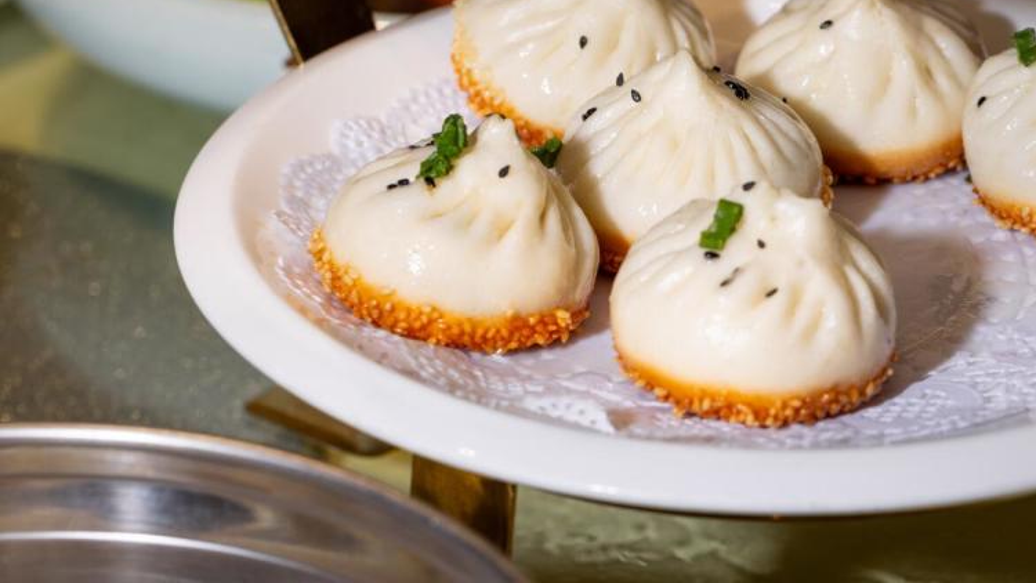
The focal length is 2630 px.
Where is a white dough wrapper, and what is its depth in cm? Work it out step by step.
Location: (466, 232)
Endpoints: (328, 216), (596, 246)
Apparent span = sqrt((596 - 328)^2 + (246 - 216)^2) = 270 px
Real span: about 5.2 cm
Depth = focal length * real span / apparent span = 2630 * 5.2 / 270 = 50.7 cm
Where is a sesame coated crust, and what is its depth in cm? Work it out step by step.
Location: (438, 318)
Endpoints: (322, 282), (562, 343)
Apparent span = sqrt((562 - 322)^2 + (343 - 282)^2) = 248 px
Real span: about 4.8 cm
Depth = focal length * real span / apparent span = 2630 * 4.8 / 248 = 50.9 cm
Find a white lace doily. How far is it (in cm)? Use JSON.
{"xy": [927, 243], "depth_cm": 55.5}
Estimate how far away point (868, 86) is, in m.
0.571
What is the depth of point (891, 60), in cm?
57.1
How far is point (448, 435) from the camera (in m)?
0.461
